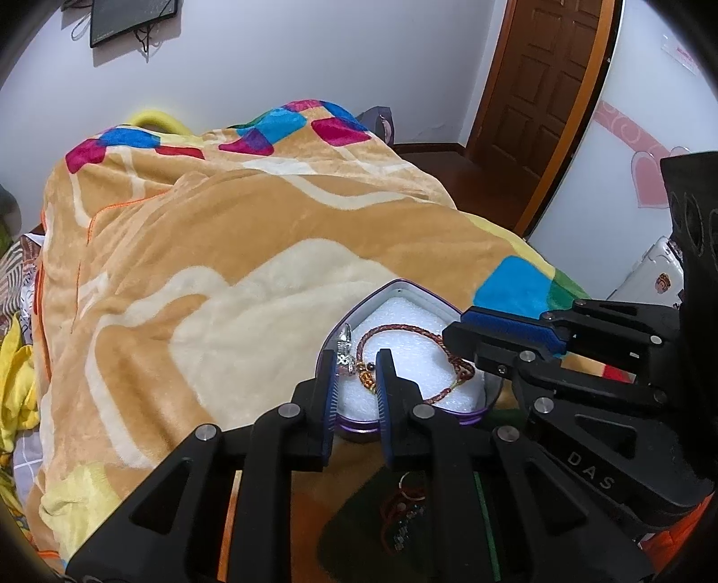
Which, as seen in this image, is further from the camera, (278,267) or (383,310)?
(278,267)

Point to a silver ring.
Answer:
(344, 348)

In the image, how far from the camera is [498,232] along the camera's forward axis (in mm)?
273

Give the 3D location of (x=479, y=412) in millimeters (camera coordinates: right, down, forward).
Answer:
(59, 61, 118)

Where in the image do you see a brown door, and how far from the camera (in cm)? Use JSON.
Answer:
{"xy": [539, 90], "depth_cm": 109.4}

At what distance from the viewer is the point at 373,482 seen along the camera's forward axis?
0.122m

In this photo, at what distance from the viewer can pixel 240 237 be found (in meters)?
0.207

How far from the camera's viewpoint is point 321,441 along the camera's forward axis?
0.068 metres

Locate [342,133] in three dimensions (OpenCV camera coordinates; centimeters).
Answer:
(-3.8, -34.9, 55.0)

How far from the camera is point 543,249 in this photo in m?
1.035

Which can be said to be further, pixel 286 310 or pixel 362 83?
pixel 362 83

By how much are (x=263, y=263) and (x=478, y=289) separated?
174 millimetres

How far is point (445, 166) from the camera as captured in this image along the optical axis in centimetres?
173.6

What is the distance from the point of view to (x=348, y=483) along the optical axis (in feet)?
0.397

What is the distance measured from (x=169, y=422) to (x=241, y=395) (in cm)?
5.3

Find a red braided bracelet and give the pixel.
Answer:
(404, 330)

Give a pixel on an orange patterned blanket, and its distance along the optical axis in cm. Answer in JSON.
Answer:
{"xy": [202, 251], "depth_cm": 19.4}

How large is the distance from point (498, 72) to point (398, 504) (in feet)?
7.176

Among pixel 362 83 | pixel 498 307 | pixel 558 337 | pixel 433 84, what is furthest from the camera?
pixel 433 84

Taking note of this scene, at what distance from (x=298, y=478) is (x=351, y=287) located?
0.448 feet

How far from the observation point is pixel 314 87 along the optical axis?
43.54 inches

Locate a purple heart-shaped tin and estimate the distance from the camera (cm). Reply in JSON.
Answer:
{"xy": [400, 287], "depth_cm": 18.0}
